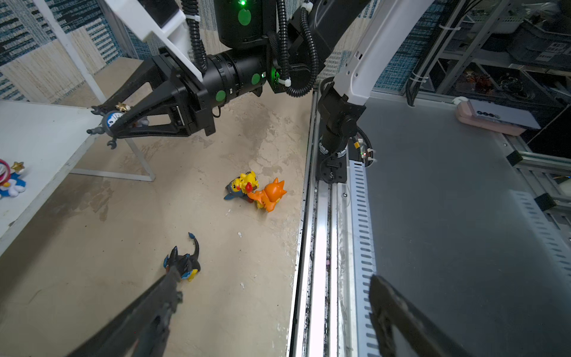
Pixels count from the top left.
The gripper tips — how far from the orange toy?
29.4 cm

